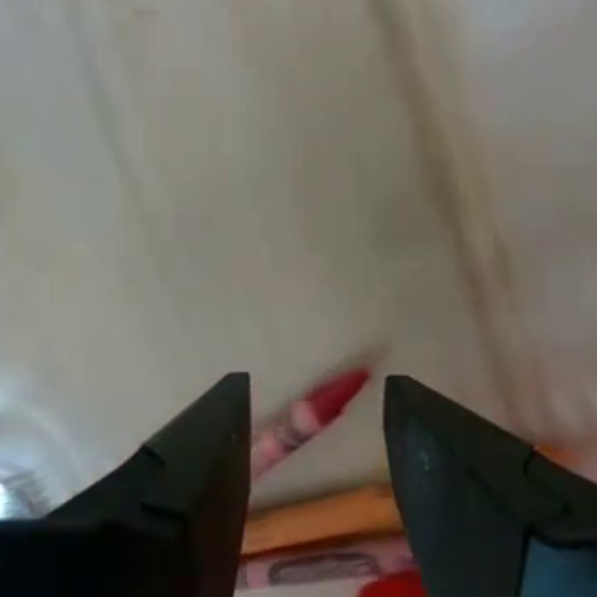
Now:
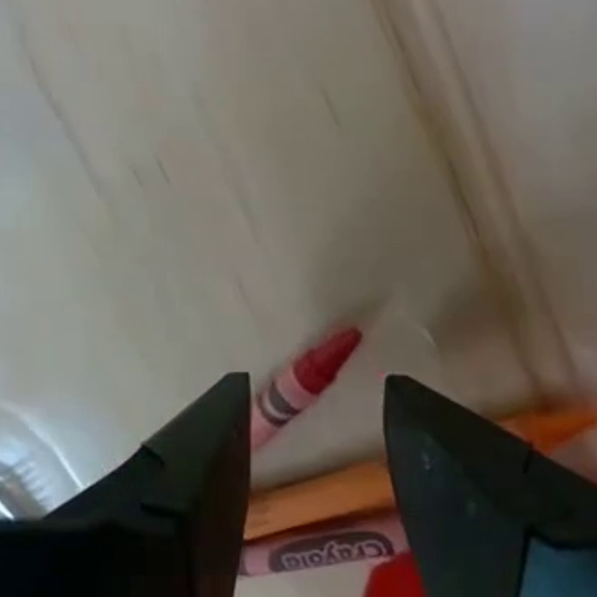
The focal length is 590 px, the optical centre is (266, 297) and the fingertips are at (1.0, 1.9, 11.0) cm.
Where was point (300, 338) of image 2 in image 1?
[312, 375]
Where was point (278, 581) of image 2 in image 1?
[274, 595]
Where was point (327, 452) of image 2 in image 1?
[327, 478]
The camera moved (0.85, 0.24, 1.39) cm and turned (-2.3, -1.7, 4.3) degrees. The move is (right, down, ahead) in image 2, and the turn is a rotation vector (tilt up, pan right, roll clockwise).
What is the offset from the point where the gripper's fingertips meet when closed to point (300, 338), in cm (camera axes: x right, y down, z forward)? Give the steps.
In image 1: (312, 375)
Lens distortion: small
With the camera's turn undone = (312, 375) rotated by (2.3, 1.7, -4.3) degrees = (334, 347)
Disparity in x = 334 - 300 = 34 px
Pixels from centre = 334 - 266 = 68 px
Depth = (focal length × move right - pixels from centre × move ahead) / disparity = (590 × 0.85 - 68 × 1.39) / 34 = (501.5 - 94.52) / 34 = 406.98 / 34 = 12.0 cm
Right of the camera = (x - centre x) × depth / focal length = (300 - 266) × 12.0 / 590 = 0.7 cm
Down from the camera = (y - centre y) × depth / focal length = (338 - 297) × 12.0 / 590 = 0.8 cm
From the fingertips = (right, down, depth) - fingertips = (0.7, 0.8, 12.0) - (1.0, 1.9, 11.0) = (-0.3, -1.1, 1.0) cm
Would closing now pinch that exact spot? maybe
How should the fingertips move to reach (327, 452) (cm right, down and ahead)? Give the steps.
In image 1: (327, 478)
Lens distortion: small
With the camera's turn undone = (327, 478) rotated by (2.3, 1.7, -4.3) degrees = (356, 447)
Disparity in x = 356 - 327 = 29 px
Pixels from centre = 356 - 266 = 90 px
Depth = (focal length × move right - pixels from centre × move ahead) / disparity = (590 × 0.85 - 90 × 1.39) / 29 = (501.5 - 125.1) / 29 = 376.4 / 29 = 13.0 cm
Right of the camera = (x - centre x) × depth / focal length = (327 - 266) × 13.0 / 590 = 1.3 cm
Down from the camera = (y - centre y) × depth / focal length = (452 - 297) × 13.0 / 590 = 3.4 cm
From the fingertips = (right, down, depth) - fingertips = (1.3, 3.4, 13.0) - (1.0, 1.9, 11.0) = (0.3, 1.5, 2.0) cm
Would closing now pinch that exact spot? no
